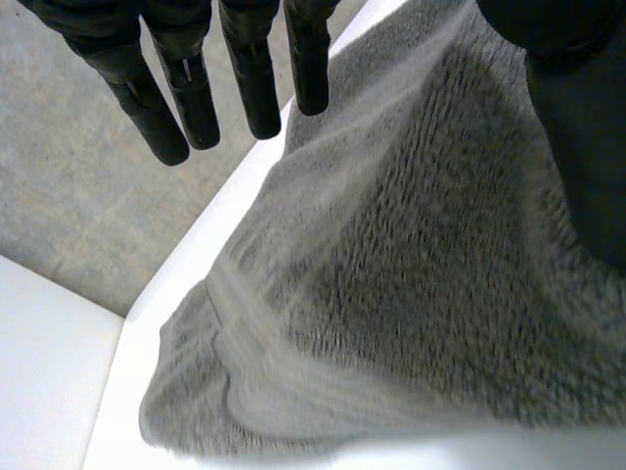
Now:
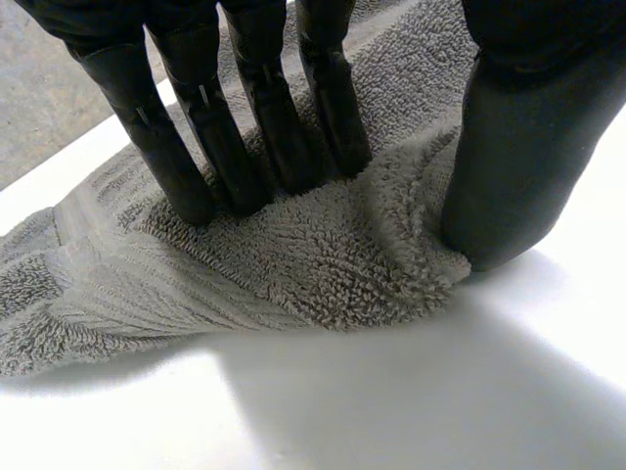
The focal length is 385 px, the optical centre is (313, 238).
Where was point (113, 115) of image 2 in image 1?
[231, 175]
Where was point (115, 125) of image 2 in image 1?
[235, 185]
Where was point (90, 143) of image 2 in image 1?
[218, 206]
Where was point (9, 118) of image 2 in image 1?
[156, 203]
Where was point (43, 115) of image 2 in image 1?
[179, 192]
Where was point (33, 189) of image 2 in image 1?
[185, 258]
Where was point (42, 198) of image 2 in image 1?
[193, 265]
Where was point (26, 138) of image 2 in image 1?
[171, 215]
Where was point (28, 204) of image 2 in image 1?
[184, 272]
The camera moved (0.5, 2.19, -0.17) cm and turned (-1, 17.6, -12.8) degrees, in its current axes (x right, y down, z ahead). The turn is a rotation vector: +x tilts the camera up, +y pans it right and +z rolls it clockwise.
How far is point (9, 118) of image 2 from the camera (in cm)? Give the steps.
Same point in image 1: (156, 203)
Lens distortion: small
Corrected for the turn = (156, 203) rotated by (1, -17.6, 12.8) degrees = (9, 133)
Parallax in y = 133 − 118 = 15 px
Pixels from centre = 133 − 238 = -105 px
Depth = (focal length × move down − pixels from centre × move ahead) / parallax = (385 × 2.19 − (-105) × (-0.17)) / 15 = (843.15 − 17.85) / 15 = 825.3 / 15 = 55.0 cm
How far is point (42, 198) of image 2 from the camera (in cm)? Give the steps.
Same point in image 1: (193, 265)
Lens distortion: small
Corrected for the turn = (193, 265) rotated by (1, -17.6, 12.8) degrees = (42, 216)
Parallax in y = 216 − 198 = 18 px
Pixels from centre = 216 − 238 = -22 px
Depth = (focal length × move down − pixels from centre × move ahead) / parallax = (385 × 2.19 − (-22) × (-0.17)) / 18 = (843.15 − 3.74) / 18 = 839.41 / 18 = 46.6 cm
